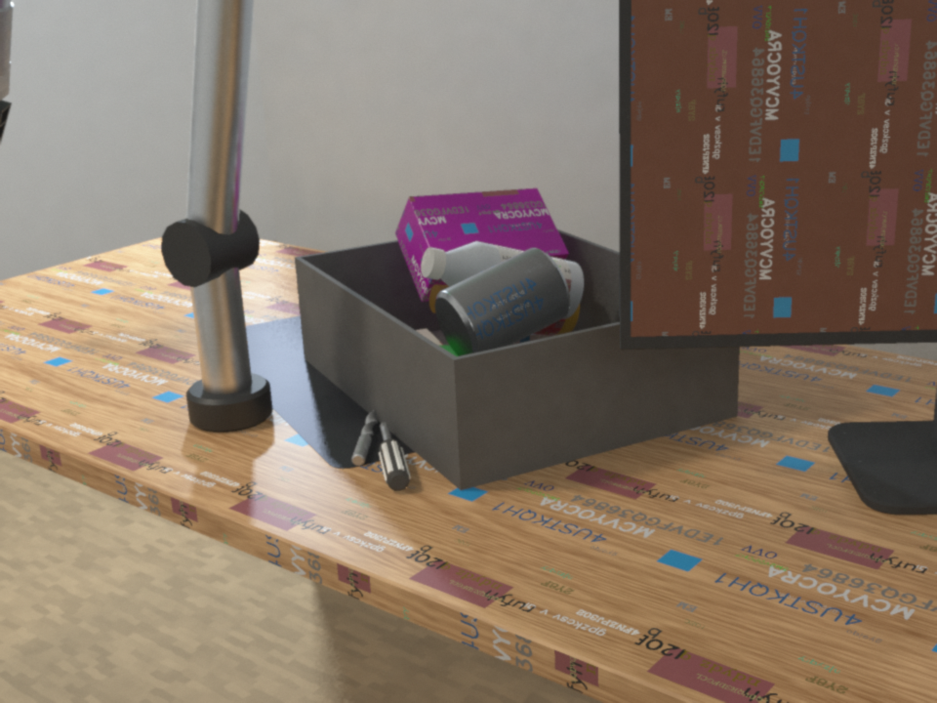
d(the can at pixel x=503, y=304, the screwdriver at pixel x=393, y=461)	0.18 m
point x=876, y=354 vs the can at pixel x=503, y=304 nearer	the can at pixel x=503, y=304
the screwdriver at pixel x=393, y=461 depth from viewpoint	1.04 m
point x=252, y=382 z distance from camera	1.20 m
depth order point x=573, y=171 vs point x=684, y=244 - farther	point x=573, y=171
